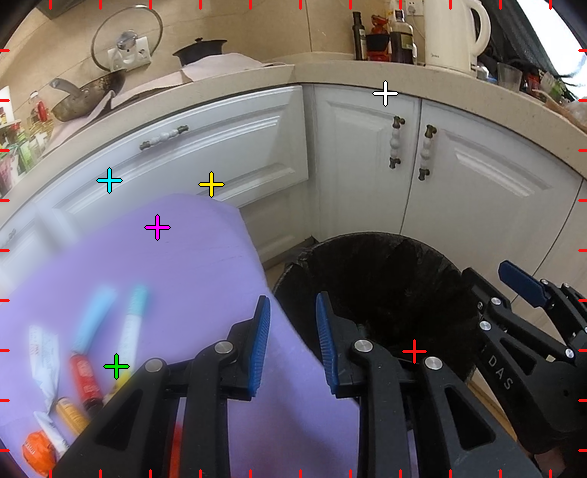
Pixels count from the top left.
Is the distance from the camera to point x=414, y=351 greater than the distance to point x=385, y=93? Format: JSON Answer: {"answer": false}
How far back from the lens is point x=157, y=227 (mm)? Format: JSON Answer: {"answer_mm": 277}
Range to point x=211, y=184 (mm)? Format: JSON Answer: {"answer_mm": 578}
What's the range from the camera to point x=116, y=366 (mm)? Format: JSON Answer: {"answer_mm": 132}
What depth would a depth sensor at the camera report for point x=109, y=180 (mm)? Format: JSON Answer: {"answer_mm": 406}
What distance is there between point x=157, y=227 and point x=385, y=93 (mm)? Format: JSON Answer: {"answer_mm": 490}
